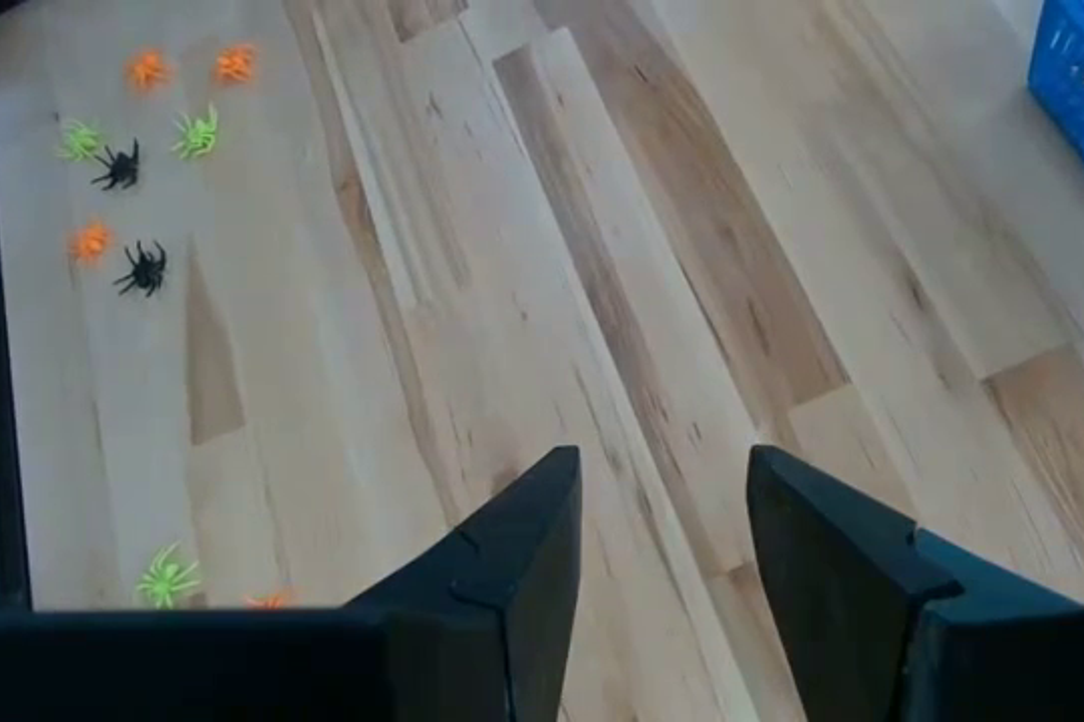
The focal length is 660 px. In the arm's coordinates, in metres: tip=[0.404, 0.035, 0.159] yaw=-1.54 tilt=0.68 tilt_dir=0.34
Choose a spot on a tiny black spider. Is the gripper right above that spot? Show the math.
Tiny black spider: at (143, 279)
Where the gripper would land: (737, 519)
Error right in the picture: about -0.315 m
Error up in the picture: about 0.130 m
Picture right, in the arm's axes = (cos(yaw), sin(yaw)) = (cos(-1.54), sin(-1.54)) = (0.031, -1.000)
Picture up, in the arm's axes = (-sin(yaw), cos(yaw)) = (1.000, 0.031)
Move = error right * picture right + error up * picture up = -0.315 * (0.031, -1.000) + 0.130 * (1.000, 0.031) = (0.120, 0.319) m
Target = tip + move = (0.404, 0.035) + (0.120, 0.319) = (0.524, 0.354) m
Length of the move = sqrt(0.120^2 + 0.319^2) = 0.341 m
Lined up (within 0.02 m)? 0.341 >= 0.02, so no
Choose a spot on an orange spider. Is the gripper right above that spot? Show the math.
Orange spider: at (235, 59)
Where the gripper would land: (737, 519)
Error right in the picture: about -0.279 m
Error up in the picture: about 0.267 m
Picture right, in the arm's axes = (cos(yaw), sin(yaw)) = (cos(-1.54), sin(-1.54)) = (0.031, -1.000)
Picture up, in the arm's axes = (-sin(yaw), cos(yaw)) = (1.000, 0.031)
Move = error right * picture right + error up * picture up = -0.279 * (0.031, -1.000) + 0.267 * (1.000, 0.031) = (0.258, 0.287) m
Target = tip + move = (0.404, 0.035) + (0.258, 0.287) = (0.662, 0.322) m
Length of the move = sqrt(0.258^2 + 0.287^2) = 0.386 m
Lined up (within 0.02 m)? 0.386 >= 0.02, so no
